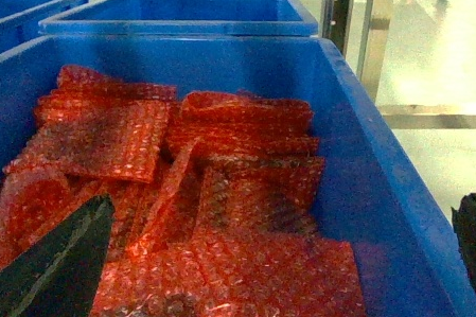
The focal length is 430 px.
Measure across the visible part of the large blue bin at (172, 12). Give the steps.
Physical size ~ 35.2 cm
Edges: (67, 12), (309, 12)
Size in the image = 309 - 67 = 242 px
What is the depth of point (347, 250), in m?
0.284
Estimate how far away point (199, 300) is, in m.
0.225
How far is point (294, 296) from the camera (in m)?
0.221
